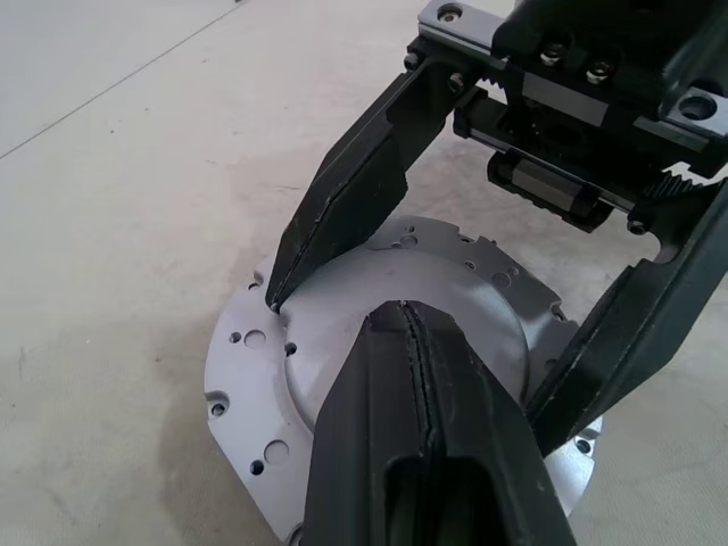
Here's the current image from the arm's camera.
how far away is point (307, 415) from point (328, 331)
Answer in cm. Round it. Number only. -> 2
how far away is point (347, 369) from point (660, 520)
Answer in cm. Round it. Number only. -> 11
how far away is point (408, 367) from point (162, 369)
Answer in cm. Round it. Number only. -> 11
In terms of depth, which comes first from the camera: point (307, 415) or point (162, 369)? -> point (307, 415)
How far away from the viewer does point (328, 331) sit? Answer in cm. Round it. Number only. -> 11
